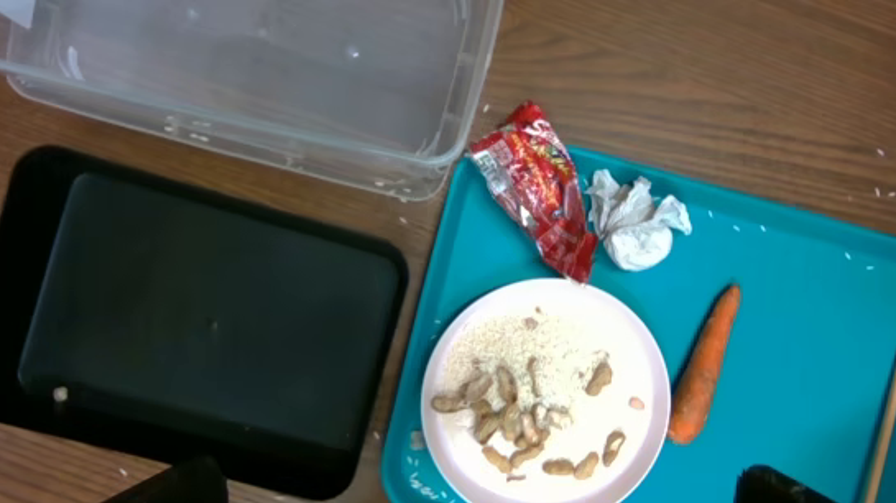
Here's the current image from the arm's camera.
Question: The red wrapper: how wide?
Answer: Maybe 5.4 cm.

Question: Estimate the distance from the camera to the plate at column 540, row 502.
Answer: Approximately 40.6 cm.

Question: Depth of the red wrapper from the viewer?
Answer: Close to 38.4 cm.

